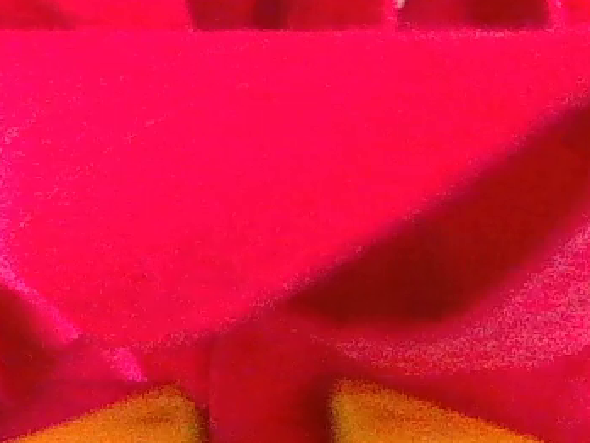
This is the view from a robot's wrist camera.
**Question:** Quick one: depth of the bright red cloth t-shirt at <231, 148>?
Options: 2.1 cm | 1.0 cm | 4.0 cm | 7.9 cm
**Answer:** 7.9 cm

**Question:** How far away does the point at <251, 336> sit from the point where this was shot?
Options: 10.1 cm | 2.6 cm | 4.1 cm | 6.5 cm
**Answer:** 10.1 cm

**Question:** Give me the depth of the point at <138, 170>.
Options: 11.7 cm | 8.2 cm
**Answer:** 8.2 cm

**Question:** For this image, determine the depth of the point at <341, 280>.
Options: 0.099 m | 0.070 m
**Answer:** 0.099 m

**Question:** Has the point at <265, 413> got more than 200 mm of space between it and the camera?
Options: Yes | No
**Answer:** No

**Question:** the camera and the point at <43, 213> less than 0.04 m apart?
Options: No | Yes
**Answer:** No

